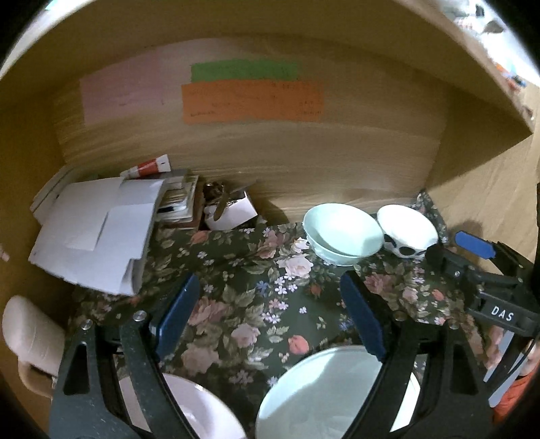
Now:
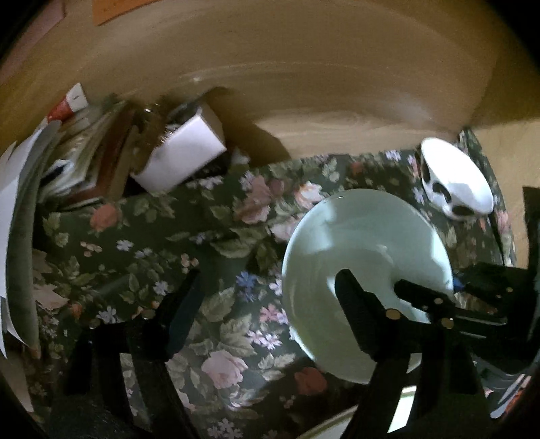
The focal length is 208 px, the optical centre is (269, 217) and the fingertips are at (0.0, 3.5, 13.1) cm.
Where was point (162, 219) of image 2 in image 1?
[224, 244]
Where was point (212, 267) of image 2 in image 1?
[242, 277]
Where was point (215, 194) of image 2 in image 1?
[250, 237]
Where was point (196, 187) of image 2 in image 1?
[242, 231]
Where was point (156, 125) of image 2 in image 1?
[225, 197]
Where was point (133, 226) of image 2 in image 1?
[210, 245]
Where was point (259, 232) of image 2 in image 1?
[269, 263]
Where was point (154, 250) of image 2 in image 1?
[214, 262]
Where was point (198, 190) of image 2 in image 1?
[243, 233]
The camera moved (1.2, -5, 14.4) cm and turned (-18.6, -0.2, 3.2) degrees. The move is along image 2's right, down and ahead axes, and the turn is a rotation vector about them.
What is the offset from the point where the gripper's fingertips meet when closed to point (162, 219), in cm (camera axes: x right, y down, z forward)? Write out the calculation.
Match in image 1: (224, 244)
Lens distortion: too large to triangulate
Depth ≈ 12.2 cm
Right of the camera ≈ -7.0 cm
Down from the camera ≈ 0.1 cm
From the fingertips = (right, down, depth) − fingertips = (-7.0, 0.1, 12.2) − (0.0, 3.5, 13.1) = (-7.0, -3.4, -0.9) cm
Would the fingertips close on that exact spot? no
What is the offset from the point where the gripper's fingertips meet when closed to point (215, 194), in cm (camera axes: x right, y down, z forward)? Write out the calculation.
Match in image 1: (250, 237)
Lens distortion: small
Corrected for the turn = (250, 237) rotated by (18.6, 0.2, -3.2) degrees = (250, 170)
Parallax in x = 250 − 215 = 35 px
Pixels from centre = 250 − 269 = -19 px
Depth = (focal length × move right − pixels from centre × move ahead) ÷ parallax = (208 × 1.2 − (-19) × 14.4) ÷ 35 = (249.6 − (-273.6)) ÷ 35 = 523.2 ÷ 35 = 14.9 cm
Right of the camera = (x − centre x) × depth ÷ focal length = (215 − 269) × 14.9 ÷ 208 = -3.9 cm
Down from the camera = (y − centre y) × depth ÷ focal length = (194 − 217) × 14.9 ÷ 208 = -1.6 cm
From the fingertips = (right, down, depth) − fingertips = (-3.9, -1.6, 14.9) − (0.0, 3.5, 13.1) = (-3.9, -5.1, 1.8) cm
Would the fingertips close on that exact spot? no
